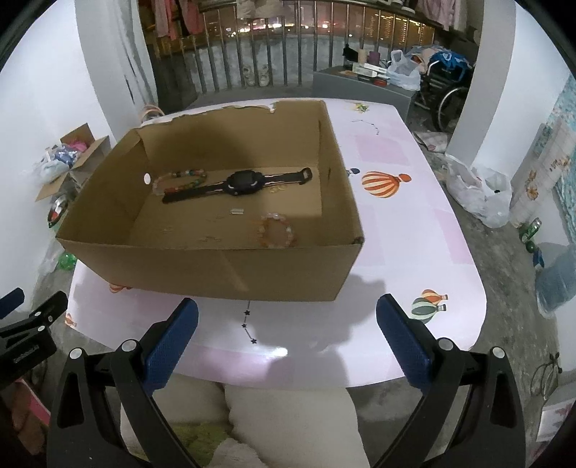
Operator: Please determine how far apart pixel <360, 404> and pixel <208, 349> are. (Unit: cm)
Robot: 62.5
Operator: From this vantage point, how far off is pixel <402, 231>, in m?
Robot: 0.263
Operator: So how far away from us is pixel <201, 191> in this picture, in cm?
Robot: 31.3
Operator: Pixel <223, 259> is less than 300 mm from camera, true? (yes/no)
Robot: Yes.
